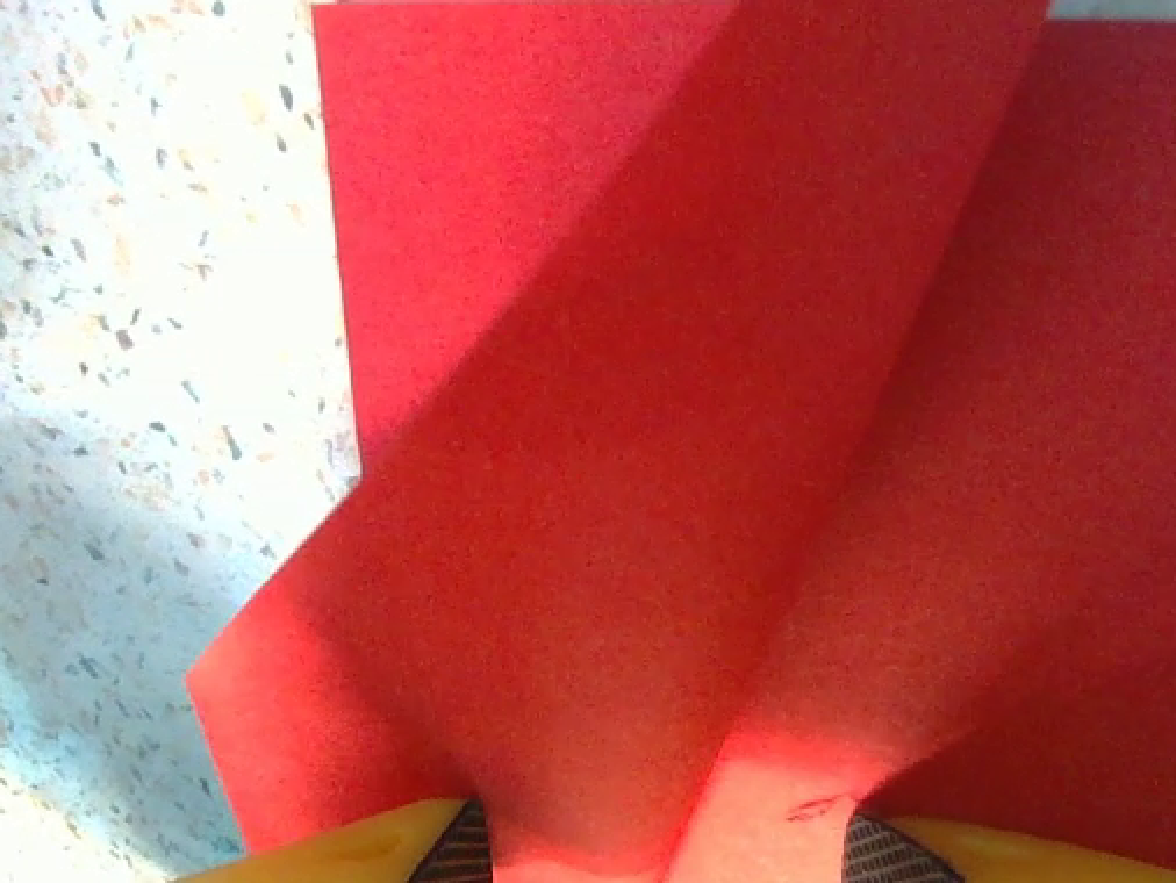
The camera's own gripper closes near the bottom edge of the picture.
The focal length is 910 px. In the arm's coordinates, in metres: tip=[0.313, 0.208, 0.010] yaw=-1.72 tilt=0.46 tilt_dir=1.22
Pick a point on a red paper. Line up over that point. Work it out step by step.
Red paper: at (1105, 572)
Going straight down, the gripper lands at: (686, 843)
Error right in the picture ~ 0.034 m
Error up in the picture ~ 0.036 m
Picture right, in the arm's axes = (cos(yaw), sin(yaw)) = (cos(-1.72), sin(-1.72)) = (-0.149, -0.989)
Picture up, in the arm's axes = (-sin(yaw), cos(yaw)) = (0.989, -0.149)
Move = error right * picture right + error up * picture up = 0.034 * (-0.149, -0.989) + 0.036 * (0.989, -0.149) = (0.031, -0.039) m
New position = tip + move = (0.313, 0.208) + (0.031, -0.039) = (0.344, 0.169) m
Length of the move = sqrt(0.031**2 + (-0.039)**2) = 0.050 m
Lined up already (within 0.02 m)? 0.050 >= 0.02, so no
